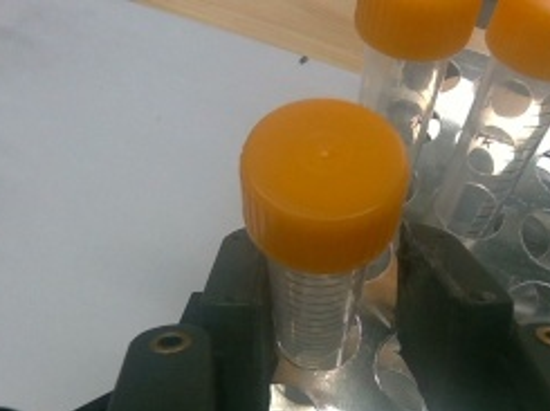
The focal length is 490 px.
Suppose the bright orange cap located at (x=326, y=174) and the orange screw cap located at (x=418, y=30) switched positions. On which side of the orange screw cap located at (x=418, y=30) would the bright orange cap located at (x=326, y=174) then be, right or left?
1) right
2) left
1)

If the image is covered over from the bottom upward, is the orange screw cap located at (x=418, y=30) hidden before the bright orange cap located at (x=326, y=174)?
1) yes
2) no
2)

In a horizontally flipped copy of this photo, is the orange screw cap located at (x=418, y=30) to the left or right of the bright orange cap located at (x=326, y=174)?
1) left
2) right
1)

